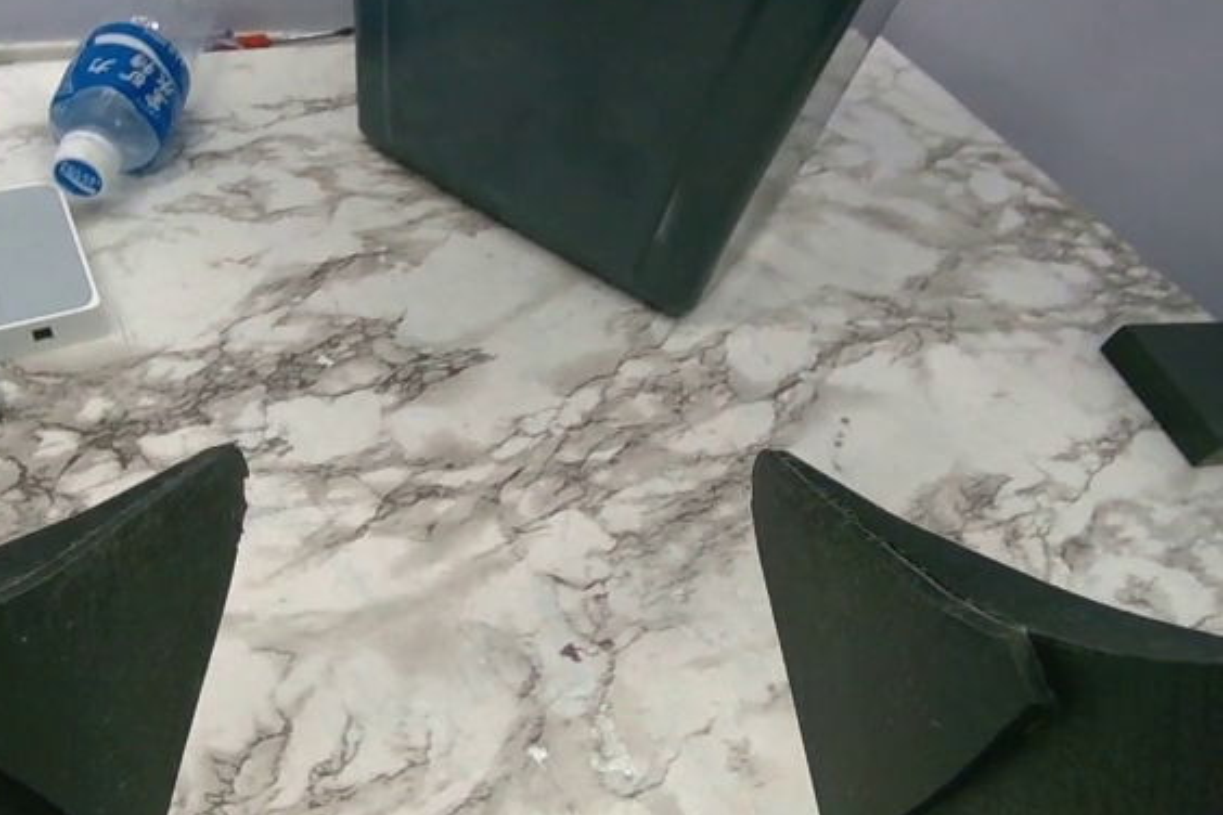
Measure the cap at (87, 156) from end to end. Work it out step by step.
Actual size ≈ 3.6 cm
Edges: (87, 131), (87, 198)
Size in pixels = 198 - 131 = 67 px
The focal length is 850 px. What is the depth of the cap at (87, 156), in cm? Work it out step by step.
Depth = focal length · actual size / size in pixels = 850 · 3.6 / 67 = 45.7 cm
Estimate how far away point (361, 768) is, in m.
0.327
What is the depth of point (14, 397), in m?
0.401
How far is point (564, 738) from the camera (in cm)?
34.9
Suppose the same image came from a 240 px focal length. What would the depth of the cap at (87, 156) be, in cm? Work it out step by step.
Depth = focal length · actual size / size in pixels = 240 · 3.6 / 67 = 12.9 cm
